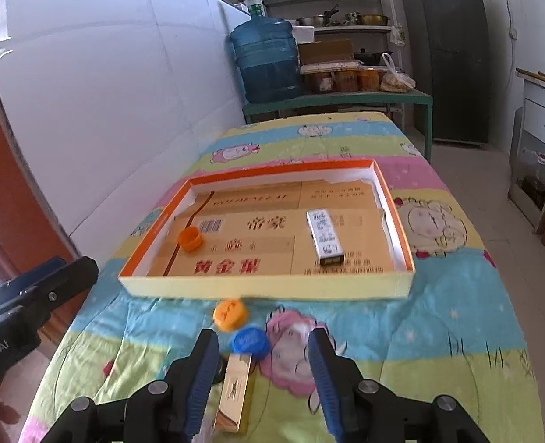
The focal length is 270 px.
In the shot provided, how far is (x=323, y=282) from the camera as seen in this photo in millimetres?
214

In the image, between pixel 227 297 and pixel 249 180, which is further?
pixel 249 180

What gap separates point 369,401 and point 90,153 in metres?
0.439

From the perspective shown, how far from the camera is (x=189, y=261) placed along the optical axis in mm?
307

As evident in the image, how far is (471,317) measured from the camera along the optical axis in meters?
0.178

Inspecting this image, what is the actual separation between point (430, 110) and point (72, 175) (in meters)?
1.224

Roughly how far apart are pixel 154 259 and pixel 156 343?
0.133 m

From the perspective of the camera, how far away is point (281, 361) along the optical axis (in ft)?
0.615

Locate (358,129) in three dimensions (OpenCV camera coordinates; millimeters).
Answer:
(207, -229, 608)

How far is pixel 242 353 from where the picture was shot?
0.188 m

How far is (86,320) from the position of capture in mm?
258

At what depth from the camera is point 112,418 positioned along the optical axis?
0.180 ft

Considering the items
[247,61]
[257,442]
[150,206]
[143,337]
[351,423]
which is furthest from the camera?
[247,61]

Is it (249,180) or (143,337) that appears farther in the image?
(249,180)

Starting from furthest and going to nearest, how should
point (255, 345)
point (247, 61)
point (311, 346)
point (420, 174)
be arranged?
point (247, 61) → point (420, 174) → point (255, 345) → point (311, 346)

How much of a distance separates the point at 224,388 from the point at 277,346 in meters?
0.057

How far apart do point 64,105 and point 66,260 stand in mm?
225

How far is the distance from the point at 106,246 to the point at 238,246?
0.219 m

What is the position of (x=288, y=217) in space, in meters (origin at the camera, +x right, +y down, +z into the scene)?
(0.020, -0.005, 0.333)

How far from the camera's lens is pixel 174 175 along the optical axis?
1.842ft

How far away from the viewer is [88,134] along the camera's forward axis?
1.072 ft

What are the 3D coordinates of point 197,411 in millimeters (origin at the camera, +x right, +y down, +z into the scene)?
(-25, 61, 69)

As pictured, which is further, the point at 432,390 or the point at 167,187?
the point at 167,187
